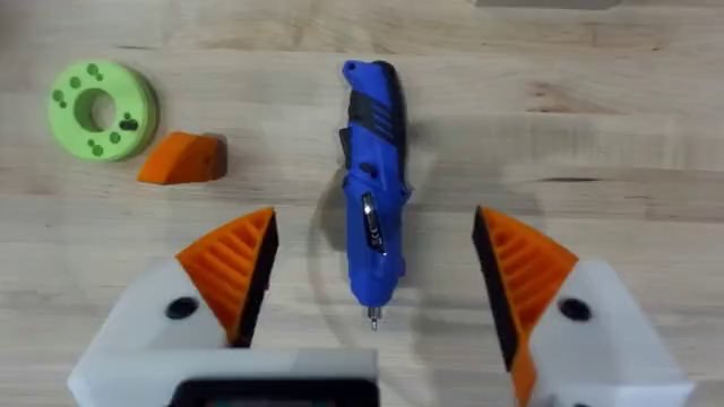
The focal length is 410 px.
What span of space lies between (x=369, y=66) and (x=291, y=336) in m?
0.252

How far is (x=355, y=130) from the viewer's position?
33.7 cm

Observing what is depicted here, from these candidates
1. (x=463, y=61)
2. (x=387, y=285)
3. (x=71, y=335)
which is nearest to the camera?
(x=387, y=285)

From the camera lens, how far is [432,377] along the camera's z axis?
0.384 m

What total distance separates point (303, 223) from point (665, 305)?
0.335 metres

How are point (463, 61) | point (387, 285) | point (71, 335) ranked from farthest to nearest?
point (71, 335), point (463, 61), point (387, 285)

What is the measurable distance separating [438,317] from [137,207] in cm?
29.5

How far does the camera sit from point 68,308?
1.286ft

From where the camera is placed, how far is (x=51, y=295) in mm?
391

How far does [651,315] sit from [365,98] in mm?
320

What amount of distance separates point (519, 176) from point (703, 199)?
0.161 m

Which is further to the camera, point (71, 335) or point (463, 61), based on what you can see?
point (71, 335)

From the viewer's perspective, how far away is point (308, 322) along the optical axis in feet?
1.263

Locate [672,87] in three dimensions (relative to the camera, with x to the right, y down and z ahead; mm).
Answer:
(265, -95, 359)

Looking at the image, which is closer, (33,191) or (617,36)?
(617,36)

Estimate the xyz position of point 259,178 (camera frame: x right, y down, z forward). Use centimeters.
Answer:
(-9.8, -1.7, 37.6)

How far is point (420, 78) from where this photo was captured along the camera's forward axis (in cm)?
36.5

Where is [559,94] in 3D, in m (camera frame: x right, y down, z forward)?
(0.168, -0.090, 0.362)

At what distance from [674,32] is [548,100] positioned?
0.120 m

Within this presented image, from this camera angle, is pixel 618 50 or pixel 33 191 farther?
pixel 33 191

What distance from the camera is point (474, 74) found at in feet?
1.193

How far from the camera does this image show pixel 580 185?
36.7 centimetres

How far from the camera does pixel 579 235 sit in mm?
370
